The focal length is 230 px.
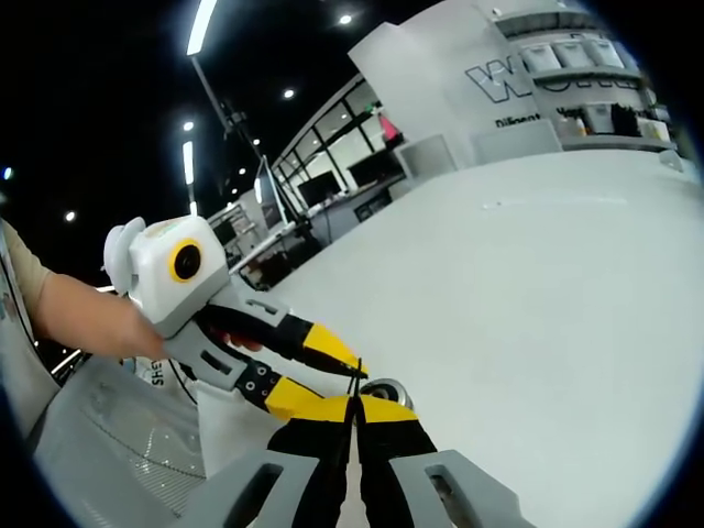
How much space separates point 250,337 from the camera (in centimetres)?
16.5

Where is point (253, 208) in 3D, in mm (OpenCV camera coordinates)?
(-2011, -1420, 4181)

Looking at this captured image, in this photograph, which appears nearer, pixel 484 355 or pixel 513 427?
pixel 513 427

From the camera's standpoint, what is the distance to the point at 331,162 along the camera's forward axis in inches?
139.86

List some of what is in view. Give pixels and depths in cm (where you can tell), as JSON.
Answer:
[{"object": "held wheel", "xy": [385, 392], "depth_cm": 13.8}, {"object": "thin black strip", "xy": [359, 373]}]

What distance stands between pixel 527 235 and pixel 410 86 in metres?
2.343

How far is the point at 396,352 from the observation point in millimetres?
195

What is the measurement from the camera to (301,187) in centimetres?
230.8

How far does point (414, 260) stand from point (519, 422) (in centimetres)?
27.5

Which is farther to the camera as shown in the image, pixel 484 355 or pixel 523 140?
pixel 523 140

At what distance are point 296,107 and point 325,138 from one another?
29.64 inches

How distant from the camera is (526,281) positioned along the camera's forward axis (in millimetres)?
180

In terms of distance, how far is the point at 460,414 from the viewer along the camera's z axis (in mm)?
117

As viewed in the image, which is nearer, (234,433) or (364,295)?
(234,433)

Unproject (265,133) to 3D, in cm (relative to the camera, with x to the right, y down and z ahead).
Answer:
(-142.9, -235.2, 301.3)

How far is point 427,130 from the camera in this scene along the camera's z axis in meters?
1.861

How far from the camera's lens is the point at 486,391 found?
12.0cm

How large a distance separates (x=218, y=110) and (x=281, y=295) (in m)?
0.485
